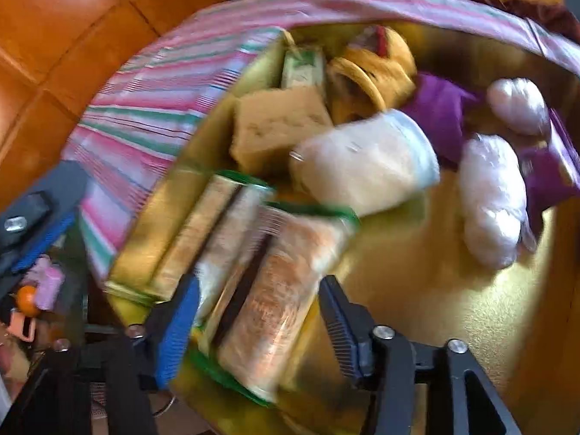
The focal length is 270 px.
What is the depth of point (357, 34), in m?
0.176
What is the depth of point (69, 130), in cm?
57.8
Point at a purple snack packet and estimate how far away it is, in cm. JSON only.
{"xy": [439, 104], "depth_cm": 12.6}
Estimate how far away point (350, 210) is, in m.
0.123
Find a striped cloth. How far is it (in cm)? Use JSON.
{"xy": [138, 123], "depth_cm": 35.2}
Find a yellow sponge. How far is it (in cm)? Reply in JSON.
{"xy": [272, 119], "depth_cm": 17.4}
